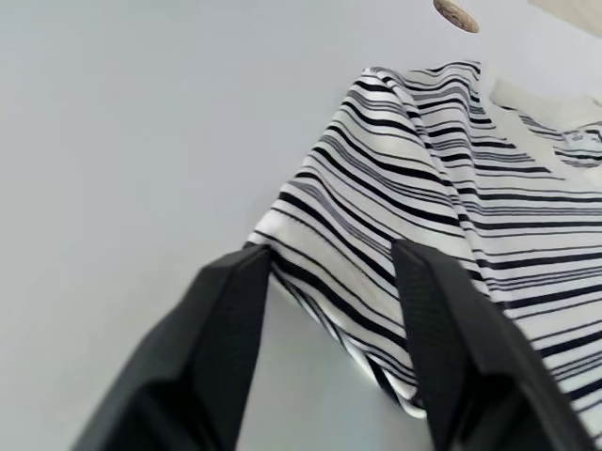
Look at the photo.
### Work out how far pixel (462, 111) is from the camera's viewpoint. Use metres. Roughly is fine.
About 0.20 meters

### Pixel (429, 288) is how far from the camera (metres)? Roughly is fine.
About 0.07 meters

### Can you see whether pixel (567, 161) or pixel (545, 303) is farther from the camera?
Pixel (567, 161)

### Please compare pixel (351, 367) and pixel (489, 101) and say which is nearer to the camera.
Pixel (351, 367)

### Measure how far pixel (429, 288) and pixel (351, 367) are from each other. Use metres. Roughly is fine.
About 0.06 meters

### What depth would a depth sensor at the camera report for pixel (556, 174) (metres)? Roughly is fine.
About 0.21 meters

